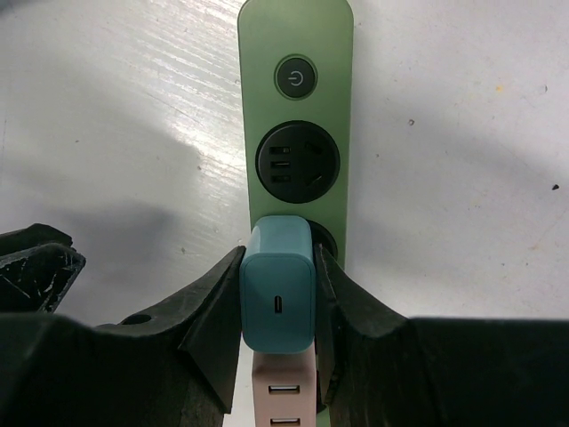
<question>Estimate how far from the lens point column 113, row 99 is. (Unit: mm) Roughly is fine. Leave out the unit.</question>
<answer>154</answer>
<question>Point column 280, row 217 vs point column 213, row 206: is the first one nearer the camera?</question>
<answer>Yes.</answer>
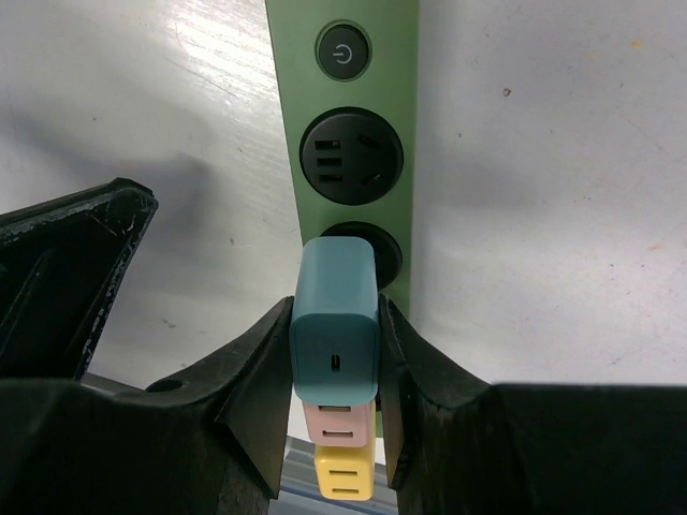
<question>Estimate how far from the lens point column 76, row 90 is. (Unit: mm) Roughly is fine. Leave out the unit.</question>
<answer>175</answer>
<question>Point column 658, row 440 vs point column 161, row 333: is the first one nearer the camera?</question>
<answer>Yes.</answer>
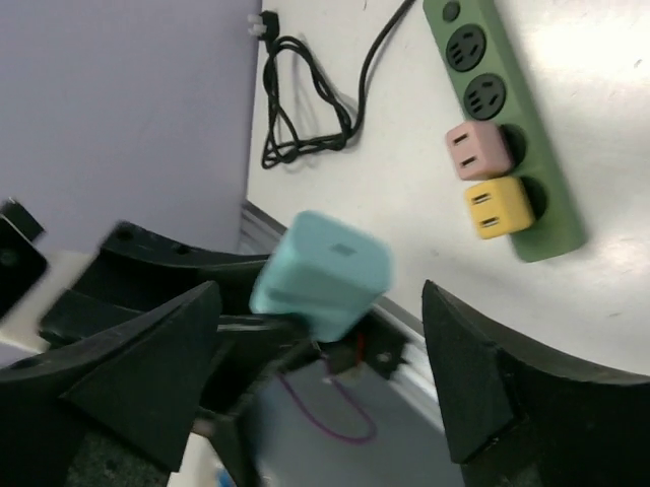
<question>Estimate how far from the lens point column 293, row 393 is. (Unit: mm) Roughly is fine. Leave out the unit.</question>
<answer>679</answer>
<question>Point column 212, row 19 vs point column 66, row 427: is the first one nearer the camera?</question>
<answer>No.</answer>
